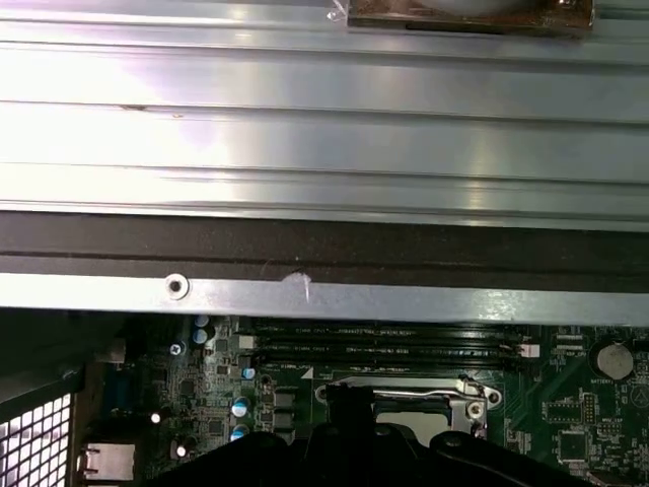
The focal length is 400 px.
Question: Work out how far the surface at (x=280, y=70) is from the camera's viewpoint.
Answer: approximately 25.7 cm

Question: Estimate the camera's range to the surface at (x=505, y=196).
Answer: approximately 25.4 cm

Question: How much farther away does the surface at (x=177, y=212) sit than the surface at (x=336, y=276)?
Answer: approximately 17.6 cm

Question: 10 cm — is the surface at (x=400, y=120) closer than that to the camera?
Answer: nope

